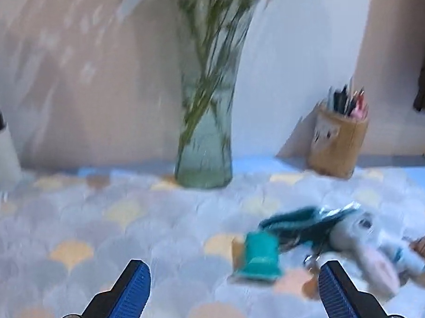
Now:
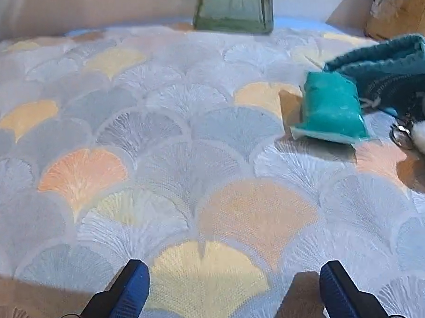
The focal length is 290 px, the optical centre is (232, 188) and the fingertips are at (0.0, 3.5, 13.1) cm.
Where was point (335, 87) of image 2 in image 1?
[263, 242]
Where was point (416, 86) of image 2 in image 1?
[324, 226]
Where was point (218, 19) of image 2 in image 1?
[192, 171]
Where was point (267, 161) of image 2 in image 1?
[221, 291]
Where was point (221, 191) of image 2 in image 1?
[197, 309]
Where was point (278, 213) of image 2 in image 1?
out of view
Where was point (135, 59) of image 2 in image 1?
[138, 213]
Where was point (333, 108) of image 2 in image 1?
[260, 258]
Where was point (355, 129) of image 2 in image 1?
[272, 270]
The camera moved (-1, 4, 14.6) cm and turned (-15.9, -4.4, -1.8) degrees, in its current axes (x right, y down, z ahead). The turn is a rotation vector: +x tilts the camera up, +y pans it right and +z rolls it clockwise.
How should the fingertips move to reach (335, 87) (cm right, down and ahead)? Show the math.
Same point in image 1: (263, 242)
Lens distortion: too large to triangulate
Depth ≈ 17.2 cm
Right of the camera ≈ 6.7 cm
Down from the camera ≈ -6.6 cm
Offset = (right, down, depth) - fingertips = (6.7, -6.6, 17.2) - (0.0, 3.5, 13.1) = (6.7, -10.1, 4.1) cm
Between the fingers? no
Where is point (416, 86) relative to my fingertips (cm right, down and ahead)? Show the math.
Same point in image 1: (324, 226)
Lens distortion: too large to triangulate
Depth ≈ 18.8 cm
Right of the camera ≈ 14.9 cm
Down from the camera ≈ -8.3 cm
Offset = (right, down, depth) - fingertips = (14.9, -8.3, 18.8) - (0.0, 3.5, 13.1) = (14.9, -11.8, 5.7) cm
Between the fingers? no
